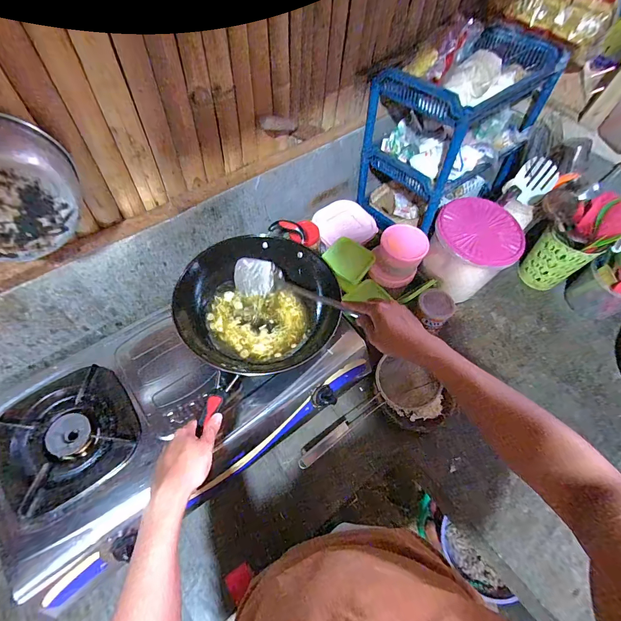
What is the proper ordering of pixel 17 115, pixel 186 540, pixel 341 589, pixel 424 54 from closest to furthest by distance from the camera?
pixel 341 589 → pixel 17 115 → pixel 186 540 → pixel 424 54

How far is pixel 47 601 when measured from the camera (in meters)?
0.511

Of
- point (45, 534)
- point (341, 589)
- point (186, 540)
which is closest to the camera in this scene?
point (341, 589)

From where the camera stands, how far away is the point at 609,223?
76.6 cm

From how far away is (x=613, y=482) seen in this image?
0.323 m

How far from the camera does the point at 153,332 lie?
2.327ft

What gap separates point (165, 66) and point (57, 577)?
0.781m

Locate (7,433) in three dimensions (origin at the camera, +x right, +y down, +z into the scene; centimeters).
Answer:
(-52.2, 21.2, 58.5)

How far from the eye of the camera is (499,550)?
0.645m

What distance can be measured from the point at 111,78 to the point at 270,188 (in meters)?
0.375

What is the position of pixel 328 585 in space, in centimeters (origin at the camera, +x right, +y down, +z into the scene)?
(1.8, 28.1, 34.6)

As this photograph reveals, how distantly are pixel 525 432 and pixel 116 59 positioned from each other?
68.7 cm

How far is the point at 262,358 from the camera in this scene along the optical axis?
2.144 feet

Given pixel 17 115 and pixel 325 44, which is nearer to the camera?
pixel 17 115

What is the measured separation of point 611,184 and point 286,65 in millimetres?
825

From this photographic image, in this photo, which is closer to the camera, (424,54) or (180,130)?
(180,130)

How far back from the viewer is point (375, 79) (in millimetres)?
761

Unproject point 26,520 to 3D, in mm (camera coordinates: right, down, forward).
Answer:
(-437, 323, 520)

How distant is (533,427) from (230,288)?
57.7 cm

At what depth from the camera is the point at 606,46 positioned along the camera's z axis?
31.80 inches

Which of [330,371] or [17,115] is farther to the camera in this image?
[330,371]

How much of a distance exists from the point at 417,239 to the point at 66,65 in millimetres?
686

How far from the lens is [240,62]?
22.26 inches
